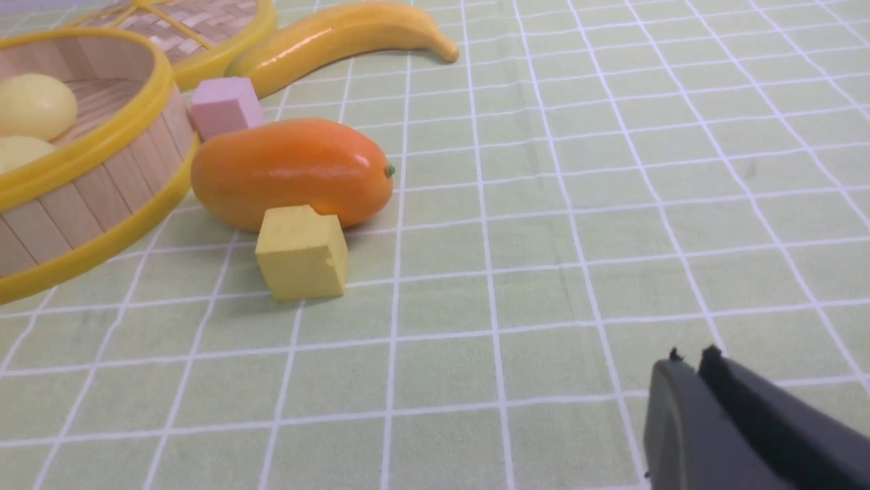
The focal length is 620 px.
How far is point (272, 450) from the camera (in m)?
0.246
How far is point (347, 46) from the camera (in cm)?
49.7
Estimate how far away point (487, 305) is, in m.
0.289
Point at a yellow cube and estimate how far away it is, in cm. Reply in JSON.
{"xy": [300, 252], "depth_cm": 28.4}
